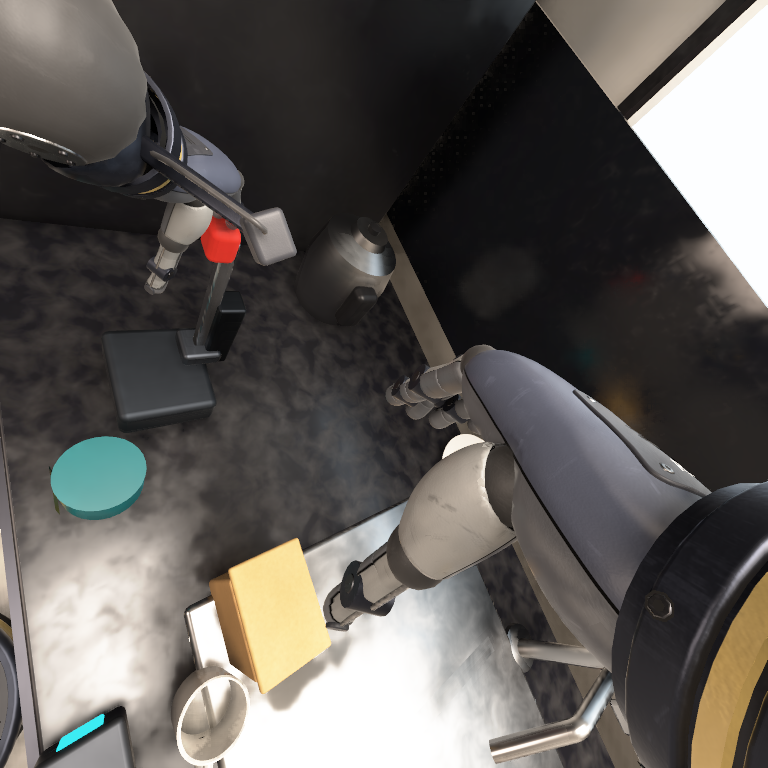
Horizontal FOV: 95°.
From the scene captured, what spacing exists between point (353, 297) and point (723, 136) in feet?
2.710

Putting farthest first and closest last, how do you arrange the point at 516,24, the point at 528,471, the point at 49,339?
the point at 516,24 → the point at 49,339 → the point at 528,471

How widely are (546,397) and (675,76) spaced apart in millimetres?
1127

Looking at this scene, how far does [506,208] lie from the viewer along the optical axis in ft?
2.960

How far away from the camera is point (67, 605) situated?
1.502 ft

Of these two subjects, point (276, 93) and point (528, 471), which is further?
point (276, 93)

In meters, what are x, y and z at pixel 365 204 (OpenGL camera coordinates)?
(-0.048, 0.463, -0.906)

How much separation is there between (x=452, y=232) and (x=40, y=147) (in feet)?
3.337

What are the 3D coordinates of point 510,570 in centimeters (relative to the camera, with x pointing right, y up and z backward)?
(32.2, -47.5, -89.5)

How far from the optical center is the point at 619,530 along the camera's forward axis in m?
0.065

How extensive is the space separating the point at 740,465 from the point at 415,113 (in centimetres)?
92.2

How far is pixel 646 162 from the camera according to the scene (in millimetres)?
680

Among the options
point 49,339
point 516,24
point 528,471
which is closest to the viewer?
point 528,471

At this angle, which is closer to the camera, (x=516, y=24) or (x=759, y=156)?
(x=516, y=24)

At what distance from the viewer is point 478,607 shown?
0.779 m

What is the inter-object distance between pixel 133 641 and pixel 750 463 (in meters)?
1.031

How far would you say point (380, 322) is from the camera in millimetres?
1028

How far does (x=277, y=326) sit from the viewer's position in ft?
2.703

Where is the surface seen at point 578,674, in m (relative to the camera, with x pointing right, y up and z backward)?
(0.630, -0.941, -1.139)

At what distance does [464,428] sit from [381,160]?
92.5 centimetres

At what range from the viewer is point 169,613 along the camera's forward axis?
508 mm

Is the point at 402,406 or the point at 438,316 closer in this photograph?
the point at 402,406

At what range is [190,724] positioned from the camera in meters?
0.468
